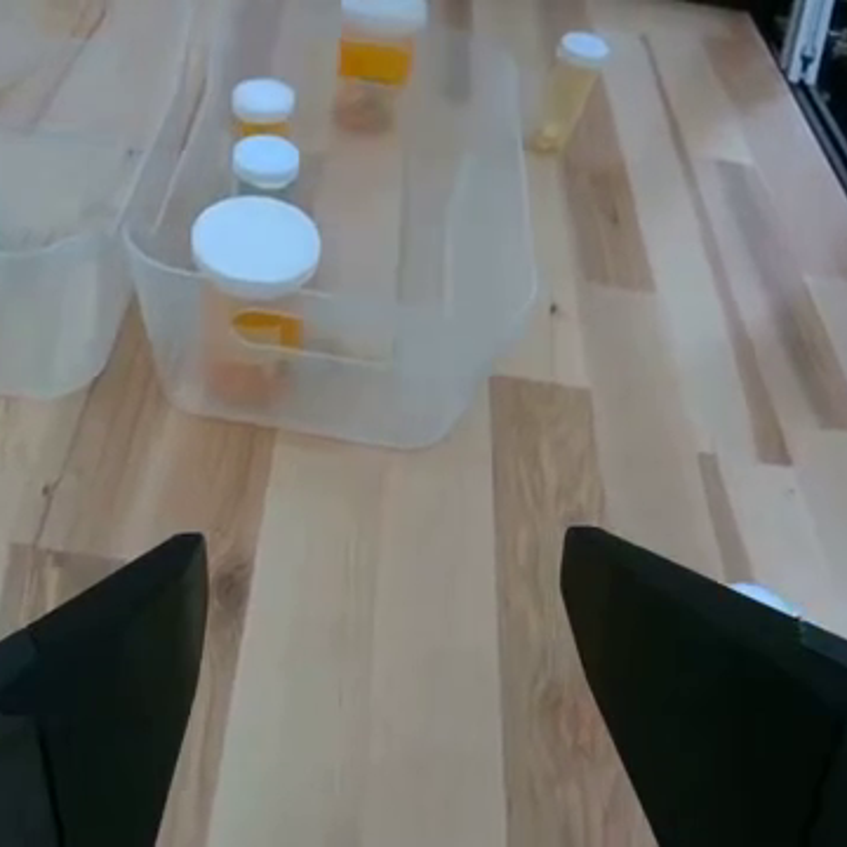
1. what correction lines the end effector up with the white cap at (252, 236)? horizontal and vertical
Tell me briefly.
Go 1.2 inches left and 1.1 inches up.
2. would 20 inches of forward travel leave the gripper short of the white cap at (252, 236)
No
